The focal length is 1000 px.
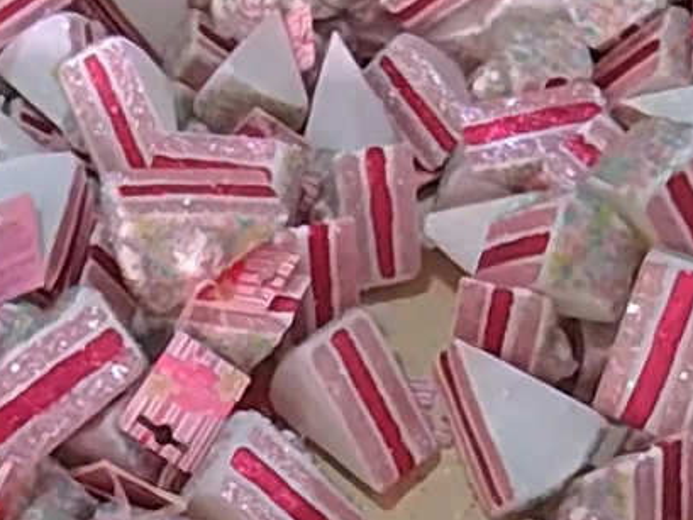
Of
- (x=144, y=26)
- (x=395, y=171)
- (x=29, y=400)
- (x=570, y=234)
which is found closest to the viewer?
(x=29, y=400)

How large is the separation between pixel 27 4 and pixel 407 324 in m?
0.343

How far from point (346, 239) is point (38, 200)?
17.6 centimetres

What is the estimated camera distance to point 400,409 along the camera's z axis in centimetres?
55.1

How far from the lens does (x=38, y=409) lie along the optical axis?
475 mm

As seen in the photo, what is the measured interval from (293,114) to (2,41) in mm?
207

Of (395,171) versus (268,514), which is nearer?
(268,514)

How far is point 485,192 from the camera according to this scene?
0.653 meters

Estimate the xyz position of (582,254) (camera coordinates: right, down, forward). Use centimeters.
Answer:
(12.2, -0.2, 52.4)

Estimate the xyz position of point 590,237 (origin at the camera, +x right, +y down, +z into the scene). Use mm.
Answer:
(127, -11, 528)

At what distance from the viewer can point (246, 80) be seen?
26.79 inches

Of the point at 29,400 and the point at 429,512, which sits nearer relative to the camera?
the point at 29,400

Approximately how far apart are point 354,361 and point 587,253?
0.134m

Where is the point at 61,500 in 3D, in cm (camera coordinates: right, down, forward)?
(-13.9, 11.8, 47.9)

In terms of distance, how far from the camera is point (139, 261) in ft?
1.696

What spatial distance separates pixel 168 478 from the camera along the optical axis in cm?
50.3

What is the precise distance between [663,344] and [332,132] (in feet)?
0.944

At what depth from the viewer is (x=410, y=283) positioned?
0.664 m

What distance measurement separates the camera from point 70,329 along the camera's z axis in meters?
0.488

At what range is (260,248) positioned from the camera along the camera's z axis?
21.76 inches

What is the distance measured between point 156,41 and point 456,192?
0.984 feet

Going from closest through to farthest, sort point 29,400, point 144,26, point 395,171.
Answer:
point 29,400 → point 395,171 → point 144,26

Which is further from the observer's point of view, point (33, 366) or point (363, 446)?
point (363, 446)
